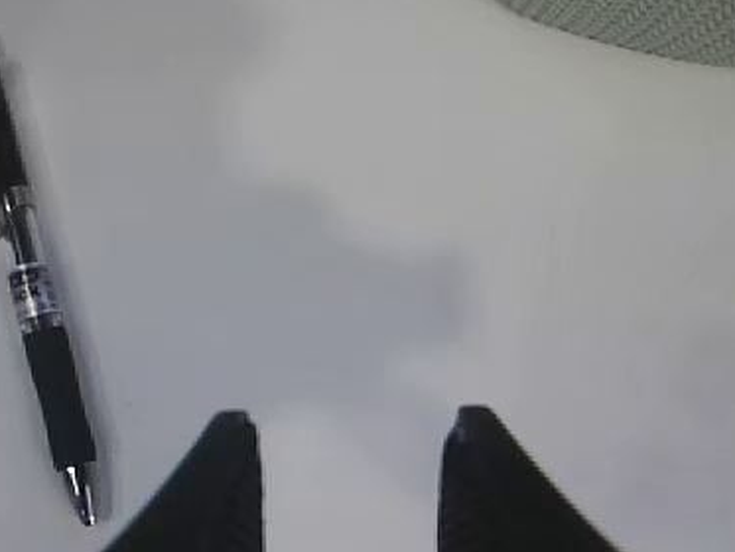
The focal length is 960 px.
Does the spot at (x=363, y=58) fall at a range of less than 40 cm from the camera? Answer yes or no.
Yes.

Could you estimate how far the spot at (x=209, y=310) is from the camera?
28.4 cm.

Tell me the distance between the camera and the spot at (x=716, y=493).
29.1 cm.

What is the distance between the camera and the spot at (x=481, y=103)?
31.1 cm.

